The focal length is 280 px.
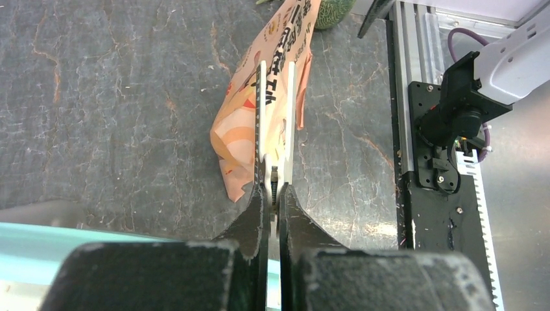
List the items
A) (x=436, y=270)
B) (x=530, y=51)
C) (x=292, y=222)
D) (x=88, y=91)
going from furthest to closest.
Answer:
(x=88, y=91) > (x=530, y=51) > (x=292, y=222) > (x=436, y=270)

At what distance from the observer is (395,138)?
48.0 cm

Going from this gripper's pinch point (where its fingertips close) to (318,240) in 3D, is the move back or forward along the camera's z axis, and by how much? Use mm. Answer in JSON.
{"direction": "back", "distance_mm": 71}

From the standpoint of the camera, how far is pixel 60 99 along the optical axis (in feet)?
1.394

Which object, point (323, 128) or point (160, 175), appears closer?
point (160, 175)

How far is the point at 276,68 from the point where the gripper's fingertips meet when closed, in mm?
162

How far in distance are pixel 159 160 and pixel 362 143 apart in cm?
31.9

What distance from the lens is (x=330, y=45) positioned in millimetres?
528

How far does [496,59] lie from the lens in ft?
1.037

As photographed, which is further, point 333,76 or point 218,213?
point 333,76

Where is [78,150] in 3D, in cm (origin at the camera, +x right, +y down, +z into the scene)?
(-28.9, -0.8, 40.0)

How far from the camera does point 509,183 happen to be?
0.465 metres

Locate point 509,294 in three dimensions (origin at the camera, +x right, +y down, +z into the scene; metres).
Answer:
(0.331, 0.200, 0.399)

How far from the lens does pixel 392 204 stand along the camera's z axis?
43.0cm

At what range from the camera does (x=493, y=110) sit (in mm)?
350

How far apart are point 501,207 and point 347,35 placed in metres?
0.402

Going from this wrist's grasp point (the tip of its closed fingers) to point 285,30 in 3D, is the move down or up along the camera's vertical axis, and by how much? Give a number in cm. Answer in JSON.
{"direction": "up", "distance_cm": 14.6}

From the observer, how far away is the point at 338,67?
0.512 m

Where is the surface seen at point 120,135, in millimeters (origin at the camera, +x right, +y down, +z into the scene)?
(-237, -30, 416)

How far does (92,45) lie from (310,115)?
38.4 centimetres

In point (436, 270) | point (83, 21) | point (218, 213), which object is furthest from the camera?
point (83, 21)

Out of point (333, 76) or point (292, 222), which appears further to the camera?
point (333, 76)

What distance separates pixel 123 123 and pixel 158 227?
17.0 centimetres

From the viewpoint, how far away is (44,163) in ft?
1.273

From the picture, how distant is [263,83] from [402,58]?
472 mm

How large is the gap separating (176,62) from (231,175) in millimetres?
237

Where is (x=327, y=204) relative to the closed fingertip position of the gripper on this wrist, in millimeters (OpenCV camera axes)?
(73, 53, 268)
